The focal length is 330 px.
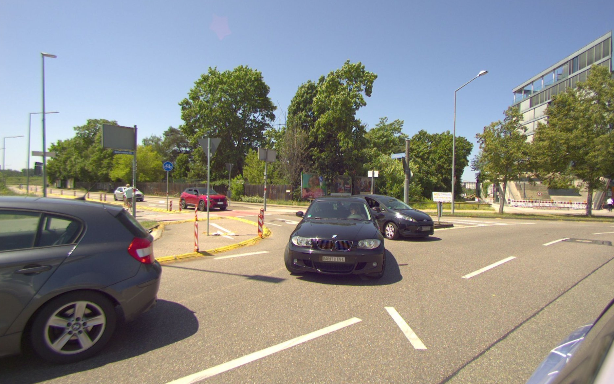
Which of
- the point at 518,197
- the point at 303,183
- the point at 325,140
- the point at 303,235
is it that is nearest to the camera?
the point at 303,235

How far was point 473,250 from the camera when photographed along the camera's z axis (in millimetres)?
8626

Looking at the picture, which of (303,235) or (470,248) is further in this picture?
(470,248)

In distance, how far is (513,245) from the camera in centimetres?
950

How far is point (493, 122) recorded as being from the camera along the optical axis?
2807 cm

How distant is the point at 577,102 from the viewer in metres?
30.4

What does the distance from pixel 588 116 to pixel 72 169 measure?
82176 millimetres

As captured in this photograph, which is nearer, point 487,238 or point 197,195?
point 487,238

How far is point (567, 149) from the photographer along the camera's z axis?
29348 millimetres

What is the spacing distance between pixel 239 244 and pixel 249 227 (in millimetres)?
4155

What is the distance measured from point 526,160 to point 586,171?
22.9 feet

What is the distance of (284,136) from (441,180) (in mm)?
52213

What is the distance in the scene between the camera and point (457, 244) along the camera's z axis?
380 inches

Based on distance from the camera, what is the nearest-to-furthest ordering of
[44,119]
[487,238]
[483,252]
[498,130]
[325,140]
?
1. [483,252]
2. [487,238]
3. [44,119]
4. [498,130]
5. [325,140]

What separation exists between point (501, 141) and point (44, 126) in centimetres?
3185

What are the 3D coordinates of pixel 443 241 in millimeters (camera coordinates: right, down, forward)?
(4211, 1483, 10166)

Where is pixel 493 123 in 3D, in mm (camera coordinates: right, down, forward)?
(15882, -5628, 28018)

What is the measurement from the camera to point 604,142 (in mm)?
26584

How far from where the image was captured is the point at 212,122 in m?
50.7

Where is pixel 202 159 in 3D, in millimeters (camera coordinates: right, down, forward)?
(-17353, -5169, 53660)

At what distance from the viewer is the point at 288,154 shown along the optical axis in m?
35.8

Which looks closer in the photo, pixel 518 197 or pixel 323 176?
pixel 323 176

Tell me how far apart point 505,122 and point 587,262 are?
23.5m
